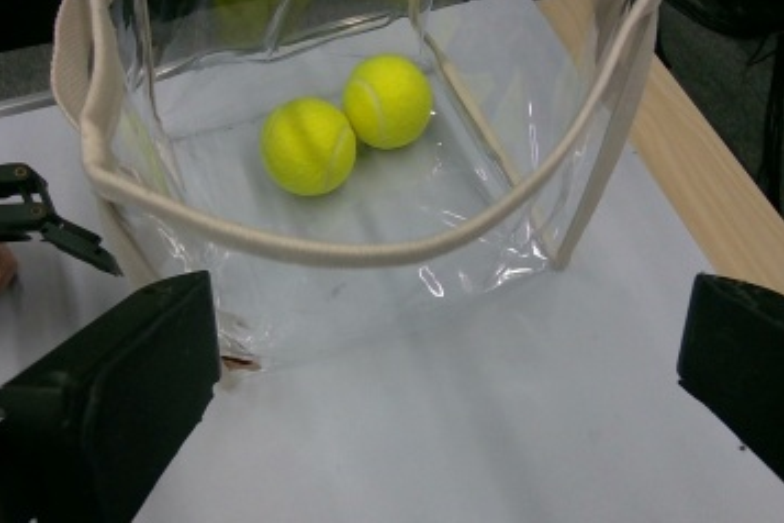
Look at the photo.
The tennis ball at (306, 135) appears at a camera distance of 0.310 m.
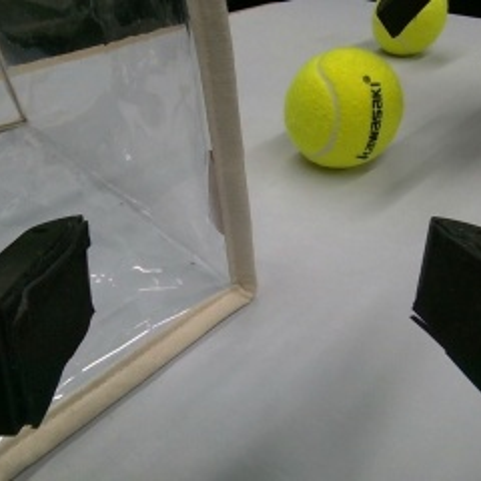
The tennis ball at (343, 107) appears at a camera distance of 0.228 m.
